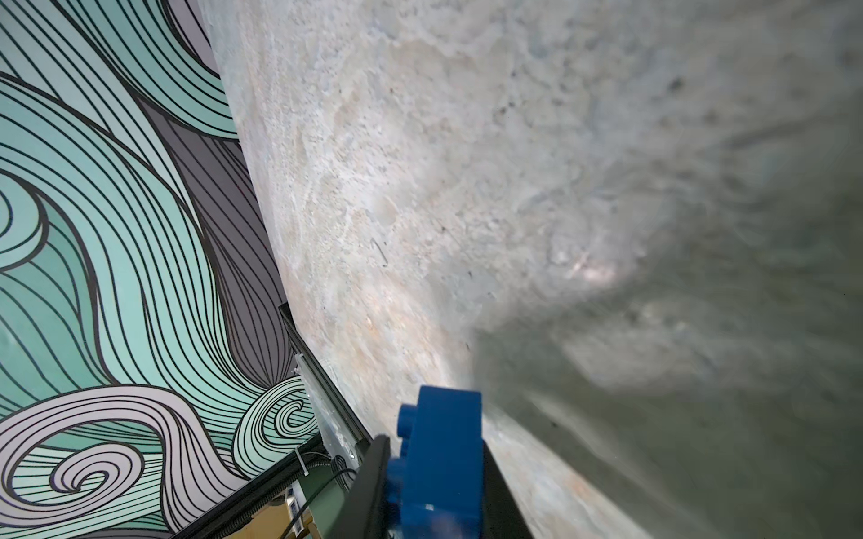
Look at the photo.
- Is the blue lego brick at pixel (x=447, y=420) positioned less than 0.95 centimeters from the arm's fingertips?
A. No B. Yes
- A
